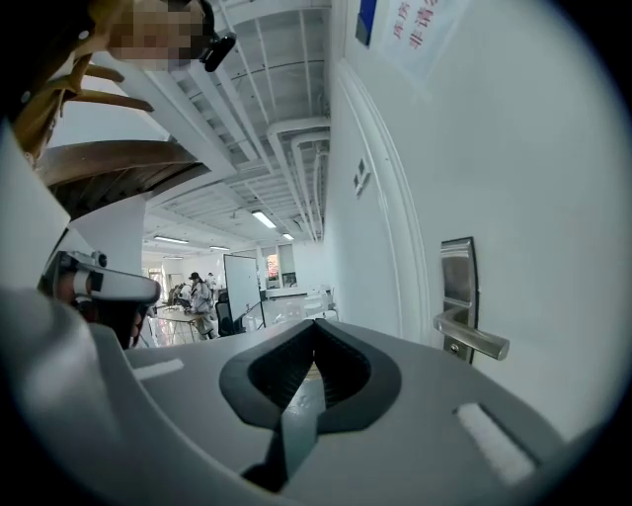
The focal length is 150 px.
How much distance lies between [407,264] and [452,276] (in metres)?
0.141

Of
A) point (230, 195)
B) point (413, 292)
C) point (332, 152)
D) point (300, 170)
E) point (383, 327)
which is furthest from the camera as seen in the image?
point (230, 195)

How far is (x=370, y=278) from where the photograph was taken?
0.706m

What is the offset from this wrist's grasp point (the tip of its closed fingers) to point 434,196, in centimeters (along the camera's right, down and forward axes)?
(23.4, -15.5, 12.8)

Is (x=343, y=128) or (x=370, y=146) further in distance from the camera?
(x=343, y=128)

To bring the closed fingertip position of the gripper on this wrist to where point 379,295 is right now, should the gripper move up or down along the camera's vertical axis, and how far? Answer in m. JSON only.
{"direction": "down", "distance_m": 0.149}

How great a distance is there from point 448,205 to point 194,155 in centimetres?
190.5

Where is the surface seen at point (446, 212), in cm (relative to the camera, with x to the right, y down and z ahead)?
(23.2, -6.4, 21.3)

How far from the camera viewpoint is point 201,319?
7.676 feet

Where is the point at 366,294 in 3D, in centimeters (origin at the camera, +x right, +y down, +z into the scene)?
(28.8, 25.4, 80.9)

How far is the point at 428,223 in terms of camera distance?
0.884 feet

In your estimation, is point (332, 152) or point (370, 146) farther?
point (332, 152)

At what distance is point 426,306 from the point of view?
11.29 inches

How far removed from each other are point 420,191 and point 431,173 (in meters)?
0.049

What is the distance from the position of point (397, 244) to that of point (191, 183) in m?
2.265

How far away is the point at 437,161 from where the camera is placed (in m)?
0.203

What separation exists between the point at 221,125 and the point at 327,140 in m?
1.075

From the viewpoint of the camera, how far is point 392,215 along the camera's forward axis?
38.6 cm

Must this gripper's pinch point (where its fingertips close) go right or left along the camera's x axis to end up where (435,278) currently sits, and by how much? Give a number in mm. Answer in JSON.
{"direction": "right", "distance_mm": 253}

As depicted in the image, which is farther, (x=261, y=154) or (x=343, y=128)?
(x=261, y=154)

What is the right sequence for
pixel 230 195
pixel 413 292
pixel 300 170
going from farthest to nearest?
pixel 230 195, pixel 300 170, pixel 413 292

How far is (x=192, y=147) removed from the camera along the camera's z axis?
1.002 metres

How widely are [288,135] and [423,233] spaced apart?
1.423 metres

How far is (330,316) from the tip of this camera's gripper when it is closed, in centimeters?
253.1

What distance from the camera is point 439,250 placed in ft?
0.794

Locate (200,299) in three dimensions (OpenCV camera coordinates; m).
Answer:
(-2.355, 1.037, 2.544)

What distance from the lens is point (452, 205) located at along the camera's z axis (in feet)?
0.641
